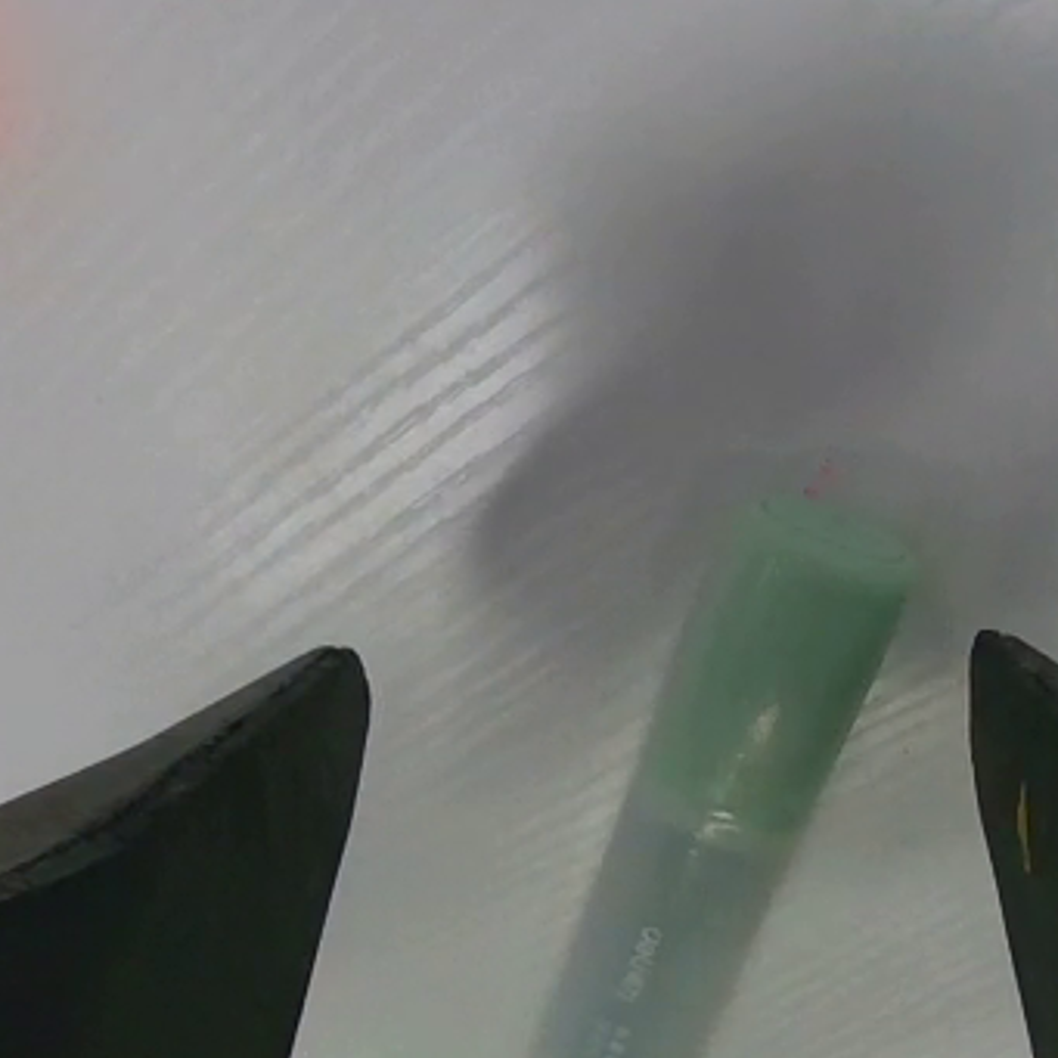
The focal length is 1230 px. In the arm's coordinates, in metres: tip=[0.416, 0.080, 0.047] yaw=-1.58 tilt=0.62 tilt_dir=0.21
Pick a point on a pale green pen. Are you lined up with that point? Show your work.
Pale green pen: at (656, 957)
Spot straight below the gripper: (691, 620)
Offset right in the image ~ -0.007 m
Offset up in the image ~ -0.054 m
Image right, in the arm's axes = (cos(yaw), sin(yaw)) = (cos(-1.58), sin(-1.58)) = (-0.009, -1.000)
Image up, in the arm's axes = (-sin(yaw), cos(yaw)) = (1.000, -0.009)
Move = offset right * image right + offset up * image up = -0.007 * (-0.009, -1.000) + (-0.054) * (1.000, -0.009) = (-0.054, 0.007) m
Goal = tip + move = (0.416, 0.080) + (-0.054, 0.007) = (0.362, 0.087) m
Length of the move = sqrt((-0.054)**2 + 0.007**2) = 0.054 m
Lined up (within 0.02 m)? 0.054 >= 0.02, so no
